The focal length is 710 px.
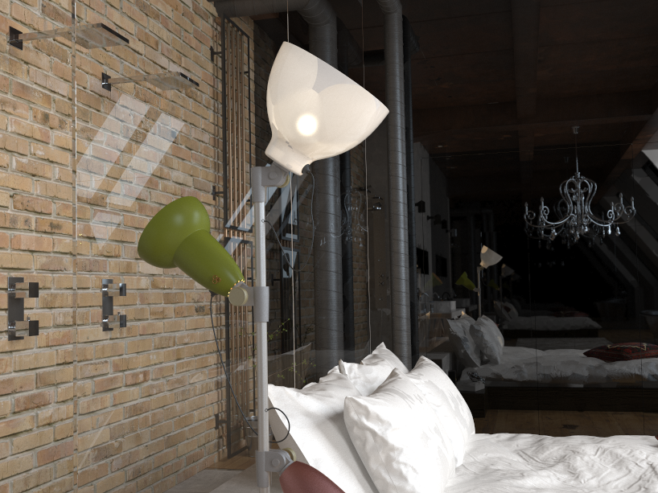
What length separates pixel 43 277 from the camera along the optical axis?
3.01m

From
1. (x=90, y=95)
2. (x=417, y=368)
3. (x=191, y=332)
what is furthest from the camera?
(x=417, y=368)

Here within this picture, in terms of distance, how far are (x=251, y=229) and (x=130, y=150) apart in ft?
2.53

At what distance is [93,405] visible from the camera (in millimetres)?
1527

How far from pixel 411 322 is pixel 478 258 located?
650 millimetres

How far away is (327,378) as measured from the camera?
2.54 metres

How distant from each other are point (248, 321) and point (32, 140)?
52.4 inches

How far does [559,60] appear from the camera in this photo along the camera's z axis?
191 inches

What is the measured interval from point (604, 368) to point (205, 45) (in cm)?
361

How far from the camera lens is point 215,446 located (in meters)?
2.10

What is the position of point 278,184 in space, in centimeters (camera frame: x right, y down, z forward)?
(-11, -13, 152)

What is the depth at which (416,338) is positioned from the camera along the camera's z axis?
4998 mm

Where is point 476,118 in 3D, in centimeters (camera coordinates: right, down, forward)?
(103, -89, 497)

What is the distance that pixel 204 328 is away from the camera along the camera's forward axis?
2.06 metres

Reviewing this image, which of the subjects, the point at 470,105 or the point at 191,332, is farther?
the point at 470,105

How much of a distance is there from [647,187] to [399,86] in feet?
5.83

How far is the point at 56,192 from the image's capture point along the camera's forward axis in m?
3.12

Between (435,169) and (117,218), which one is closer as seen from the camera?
(117,218)

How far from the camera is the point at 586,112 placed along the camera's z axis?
15.7 ft

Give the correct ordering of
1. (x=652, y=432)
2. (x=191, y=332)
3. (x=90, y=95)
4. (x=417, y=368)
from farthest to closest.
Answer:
(x=652, y=432), (x=417, y=368), (x=191, y=332), (x=90, y=95)

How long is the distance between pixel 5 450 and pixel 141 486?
133 centimetres

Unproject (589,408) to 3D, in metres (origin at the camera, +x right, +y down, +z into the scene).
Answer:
(1.72, 1.08, 4.66)
